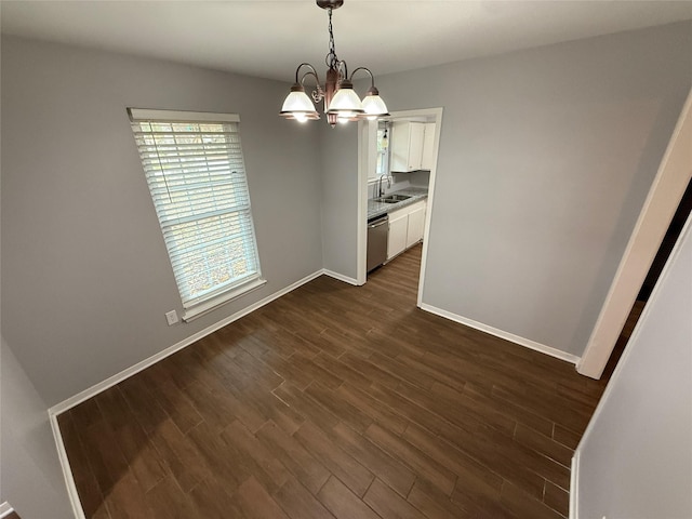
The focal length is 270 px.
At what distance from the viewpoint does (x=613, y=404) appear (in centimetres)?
129

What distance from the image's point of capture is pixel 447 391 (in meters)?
2.03

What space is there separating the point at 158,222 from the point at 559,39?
9.83ft

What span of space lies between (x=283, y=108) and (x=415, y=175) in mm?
4551

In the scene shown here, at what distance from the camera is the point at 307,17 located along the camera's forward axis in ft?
4.32

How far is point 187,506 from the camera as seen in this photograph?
1400 millimetres

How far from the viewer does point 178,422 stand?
72.0 inches

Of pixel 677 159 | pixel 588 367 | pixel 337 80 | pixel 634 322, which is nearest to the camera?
pixel 337 80

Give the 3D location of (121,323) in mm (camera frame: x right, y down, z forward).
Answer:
(-1731, 496, 2084)

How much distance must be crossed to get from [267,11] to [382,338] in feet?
7.97

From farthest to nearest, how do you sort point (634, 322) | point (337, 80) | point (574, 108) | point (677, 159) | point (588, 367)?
point (634, 322) → point (588, 367) → point (574, 108) → point (677, 159) → point (337, 80)

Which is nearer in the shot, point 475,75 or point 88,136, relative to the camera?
point 88,136

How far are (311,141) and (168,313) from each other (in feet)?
7.43

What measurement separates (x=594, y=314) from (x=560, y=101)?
1.58 m

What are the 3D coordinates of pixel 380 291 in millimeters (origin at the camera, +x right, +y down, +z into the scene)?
(429, 401, 3398)

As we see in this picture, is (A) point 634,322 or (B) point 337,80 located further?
(A) point 634,322

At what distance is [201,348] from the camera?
2496 millimetres

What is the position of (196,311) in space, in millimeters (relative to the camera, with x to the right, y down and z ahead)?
(-1395, 489, 2516)

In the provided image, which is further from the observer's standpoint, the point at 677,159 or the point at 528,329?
the point at 528,329

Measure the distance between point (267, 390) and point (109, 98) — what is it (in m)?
2.25

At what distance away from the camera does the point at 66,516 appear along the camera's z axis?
50.3 inches

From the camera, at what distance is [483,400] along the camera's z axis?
6.40ft

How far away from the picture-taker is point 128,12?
1212 mm
